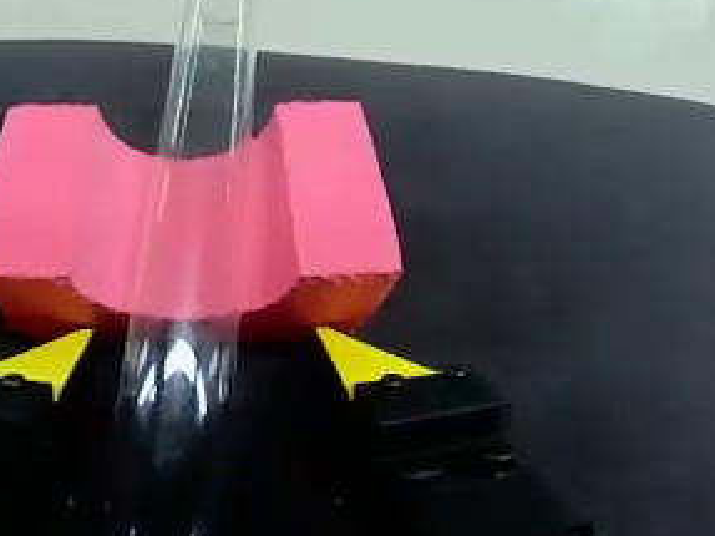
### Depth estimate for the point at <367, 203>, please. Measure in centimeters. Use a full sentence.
The depth of the point at <367, 203> is 10.3 centimeters.

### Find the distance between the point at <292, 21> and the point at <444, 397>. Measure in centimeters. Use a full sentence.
The distance of the point at <292, 21> from the point at <444, 397> is about 169.8 centimeters.

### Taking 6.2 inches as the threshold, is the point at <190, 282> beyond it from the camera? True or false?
false

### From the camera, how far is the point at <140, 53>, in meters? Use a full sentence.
The range from the camera to the point at <140, 53> is 0.166 meters.

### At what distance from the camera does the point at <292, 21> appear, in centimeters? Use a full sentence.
The estimated depth of the point at <292, 21> from the camera is 156.1 centimeters.

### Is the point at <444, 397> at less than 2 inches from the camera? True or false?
false

